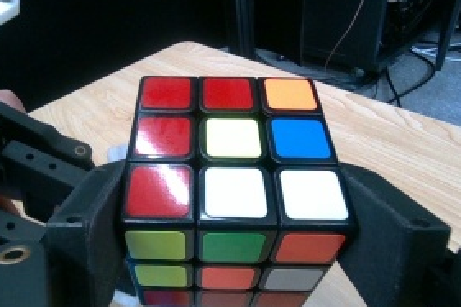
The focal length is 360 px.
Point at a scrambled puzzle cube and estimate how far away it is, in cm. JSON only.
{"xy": [238, 217], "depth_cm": 7.2}
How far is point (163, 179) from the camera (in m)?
0.078
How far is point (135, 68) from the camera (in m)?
0.565
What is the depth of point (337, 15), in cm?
137.9
